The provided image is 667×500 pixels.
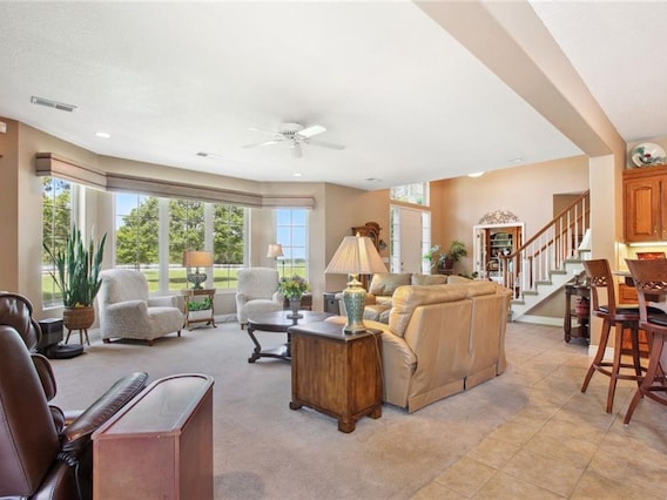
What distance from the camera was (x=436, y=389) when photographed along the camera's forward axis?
2.99 metres

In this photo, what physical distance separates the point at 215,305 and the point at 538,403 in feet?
17.4

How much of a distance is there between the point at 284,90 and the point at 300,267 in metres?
4.45

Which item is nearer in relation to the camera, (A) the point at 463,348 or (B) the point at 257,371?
(A) the point at 463,348

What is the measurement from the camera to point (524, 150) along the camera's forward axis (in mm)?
4962

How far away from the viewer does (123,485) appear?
1.12m

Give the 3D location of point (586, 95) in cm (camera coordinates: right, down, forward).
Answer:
(213, -130, 315)

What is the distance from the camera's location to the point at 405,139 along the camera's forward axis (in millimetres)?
4574

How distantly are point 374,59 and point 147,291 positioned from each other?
459cm

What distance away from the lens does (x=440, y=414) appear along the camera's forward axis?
9.07 ft

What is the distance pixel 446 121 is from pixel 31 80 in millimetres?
3700

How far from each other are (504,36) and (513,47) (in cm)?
14

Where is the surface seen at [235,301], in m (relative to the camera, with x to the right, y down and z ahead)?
(-1.76, 0.92, 6.98)

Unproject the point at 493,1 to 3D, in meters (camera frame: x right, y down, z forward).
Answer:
(0.74, -1.15, 1.75)

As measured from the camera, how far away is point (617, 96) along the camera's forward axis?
3.31m

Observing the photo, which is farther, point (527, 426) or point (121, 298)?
point (121, 298)

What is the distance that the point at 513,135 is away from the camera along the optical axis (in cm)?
436

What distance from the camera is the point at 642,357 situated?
159 inches

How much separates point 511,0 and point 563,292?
576 cm

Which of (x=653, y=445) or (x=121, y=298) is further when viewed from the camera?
(x=121, y=298)

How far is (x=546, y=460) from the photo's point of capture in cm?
211

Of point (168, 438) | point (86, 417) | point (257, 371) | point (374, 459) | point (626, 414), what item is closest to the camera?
point (168, 438)

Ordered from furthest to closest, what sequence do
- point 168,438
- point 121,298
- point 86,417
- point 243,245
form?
point 243,245, point 121,298, point 86,417, point 168,438
